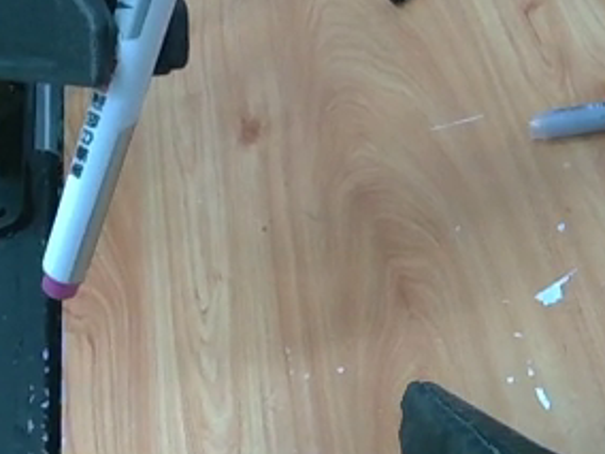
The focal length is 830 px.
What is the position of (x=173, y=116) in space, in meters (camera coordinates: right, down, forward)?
(-0.071, -0.060, 0.457)

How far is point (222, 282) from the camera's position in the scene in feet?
1.275

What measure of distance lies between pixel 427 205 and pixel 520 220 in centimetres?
4.0

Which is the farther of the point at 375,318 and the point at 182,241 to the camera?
the point at 182,241

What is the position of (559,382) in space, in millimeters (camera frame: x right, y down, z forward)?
(92, 57, 311)

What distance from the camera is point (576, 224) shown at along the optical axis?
0.340 metres

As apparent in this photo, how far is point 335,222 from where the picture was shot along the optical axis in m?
0.382

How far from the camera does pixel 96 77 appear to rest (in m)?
0.152

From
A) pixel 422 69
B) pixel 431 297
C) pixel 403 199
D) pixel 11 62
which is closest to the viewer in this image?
pixel 11 62

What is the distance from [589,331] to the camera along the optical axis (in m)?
0.317

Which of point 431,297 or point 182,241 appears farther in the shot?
point 182,241

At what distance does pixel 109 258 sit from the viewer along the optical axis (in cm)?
42.2

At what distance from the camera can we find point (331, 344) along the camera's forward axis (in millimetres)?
352

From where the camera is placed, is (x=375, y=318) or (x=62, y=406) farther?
(x=62, y=406)

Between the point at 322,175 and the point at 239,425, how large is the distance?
12.4 centimetres

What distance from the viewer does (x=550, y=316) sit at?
32.5 centimetres

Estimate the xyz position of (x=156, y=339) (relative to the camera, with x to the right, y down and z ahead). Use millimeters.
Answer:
(-69, 54, 386)

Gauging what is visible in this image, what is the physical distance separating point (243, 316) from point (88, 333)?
0.280 feet

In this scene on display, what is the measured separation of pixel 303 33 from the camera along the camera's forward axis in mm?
450

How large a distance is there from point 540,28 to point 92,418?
0.270 m

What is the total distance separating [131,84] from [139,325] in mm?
254

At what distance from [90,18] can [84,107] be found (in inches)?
13.80

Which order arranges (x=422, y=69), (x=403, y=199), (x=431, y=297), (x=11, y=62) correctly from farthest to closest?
(x=422, y=69)
(x=403, y=199)
(x=431, y=297)
(x=11, y=62)
